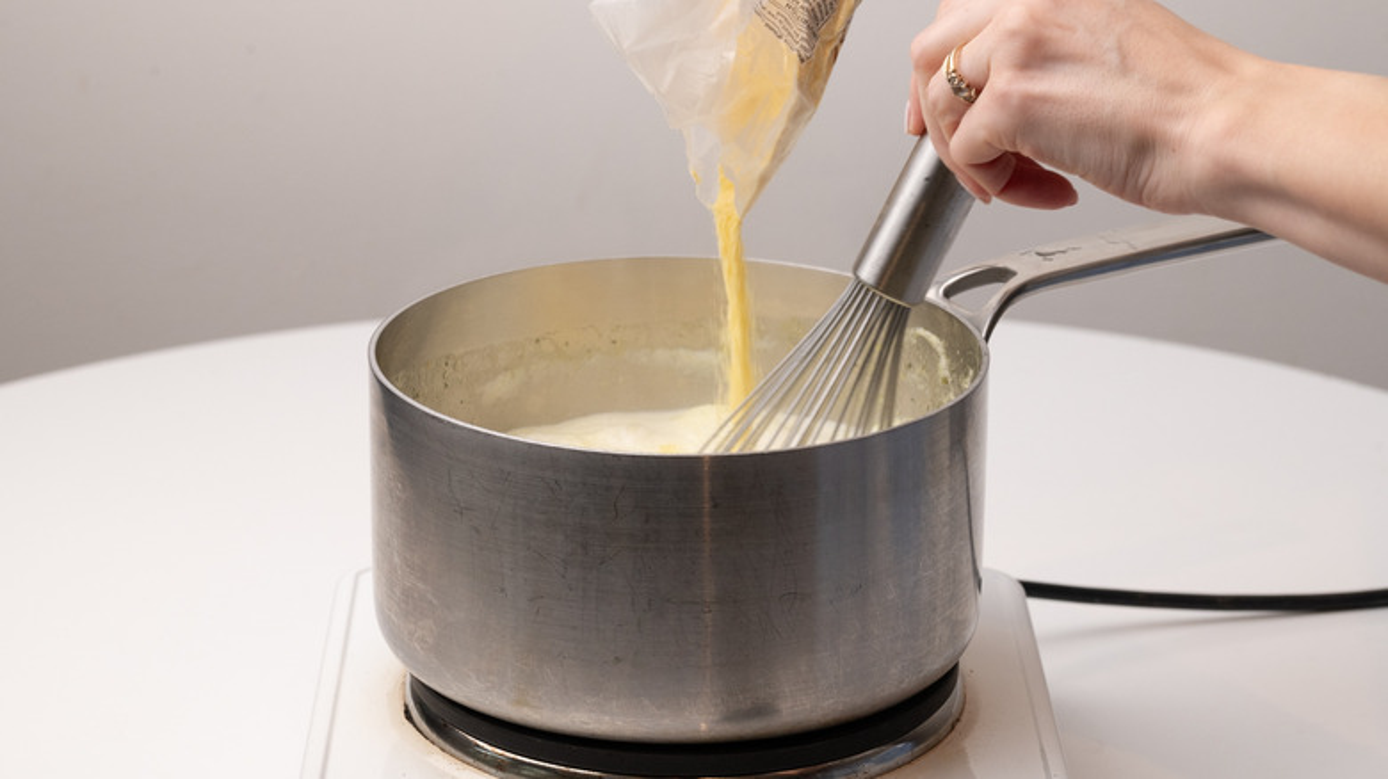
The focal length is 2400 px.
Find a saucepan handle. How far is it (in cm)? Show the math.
Position in the image: (1082, 264)
Edge pixels: (929, 299), (1267, 235)
Apparent size = sqrt((1267 - 929)^2 + (299 - 235)^2) = 344 px
Actual size ≈ 10.7 cm
Depth = focal length * actual size / apparent size = 2400 * 10.7 / 344 = 74.7 cm
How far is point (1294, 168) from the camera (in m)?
0.650
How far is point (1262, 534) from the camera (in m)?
0.850
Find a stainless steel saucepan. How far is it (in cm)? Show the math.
Position in the image: (684, 532)
Edge pixels: (378, 546), (1260, 233)
Apparent size = sqrt((1260 - 378)^2 + (546 - 233)^2) = 936 px
Actual size ≈ 25.3 cm
Depth = focal length * actual size / apparent size = 2400 * 25.3 / 936 = 64.9 cm
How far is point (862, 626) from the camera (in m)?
0.647
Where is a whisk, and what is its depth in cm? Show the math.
Position in the image: (856, 326)
Edge pixels: (778, 447), (952, 176)
Apparent size = sqrt((952 - 778)^2 + (447 - 176)^2) = 322 px
Actual size ≈ 9.8 cm
Depth = focal length * actual size / apparent size = 2400 * 9.8 / 322 = 73.0 cm
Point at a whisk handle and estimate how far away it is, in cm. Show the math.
Position in the image: (913, 228)
Edge pixels: (887, 296), (938, 157)
Apparent size = sqrt((938 - 887)^2 + (296 - 157)^2) = 148 px
Actual size ≈ 4.3 cm
Depth = focal length * actual size / apparent size = 2400 * 4.3 / 148 = 69.7 cm
